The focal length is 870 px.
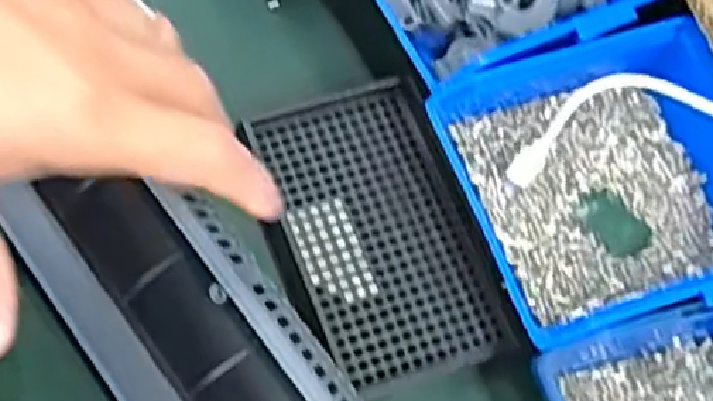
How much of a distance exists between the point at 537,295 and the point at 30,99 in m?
0.260

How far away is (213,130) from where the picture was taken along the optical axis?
0.261 m

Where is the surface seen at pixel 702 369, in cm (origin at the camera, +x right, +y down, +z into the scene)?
(15.0, 7.5, 44.0)

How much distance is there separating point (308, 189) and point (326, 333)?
0.067 metres

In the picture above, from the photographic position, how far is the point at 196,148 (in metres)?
0.256

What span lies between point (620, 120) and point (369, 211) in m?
0.130

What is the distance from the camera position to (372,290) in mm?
402

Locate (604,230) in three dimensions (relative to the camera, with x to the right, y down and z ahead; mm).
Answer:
(109, 13, 437)

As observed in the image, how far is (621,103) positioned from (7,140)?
31.7cm

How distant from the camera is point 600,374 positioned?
0.422m

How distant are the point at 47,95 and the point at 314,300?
0.621 feet

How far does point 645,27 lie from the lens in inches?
16.83

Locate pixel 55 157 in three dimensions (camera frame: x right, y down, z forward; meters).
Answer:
(-0.085, -0.012, 0.235)

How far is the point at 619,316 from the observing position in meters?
0.376

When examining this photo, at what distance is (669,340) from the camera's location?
43.9cm

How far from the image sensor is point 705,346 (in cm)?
44.6

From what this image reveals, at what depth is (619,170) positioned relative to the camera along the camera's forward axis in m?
0.447

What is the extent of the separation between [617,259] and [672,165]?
5.6 cm
